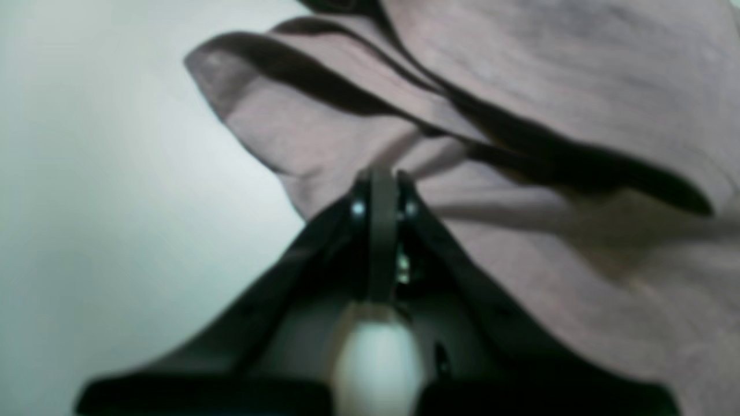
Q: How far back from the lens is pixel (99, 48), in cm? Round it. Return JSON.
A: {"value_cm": 15}
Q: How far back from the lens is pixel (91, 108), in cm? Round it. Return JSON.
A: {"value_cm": 14}
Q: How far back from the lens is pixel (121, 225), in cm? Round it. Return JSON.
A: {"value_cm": 14}
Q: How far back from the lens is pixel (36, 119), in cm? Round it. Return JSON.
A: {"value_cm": 14}
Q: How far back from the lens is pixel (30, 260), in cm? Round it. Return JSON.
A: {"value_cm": 13}
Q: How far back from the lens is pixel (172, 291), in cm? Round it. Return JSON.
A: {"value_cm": 14}
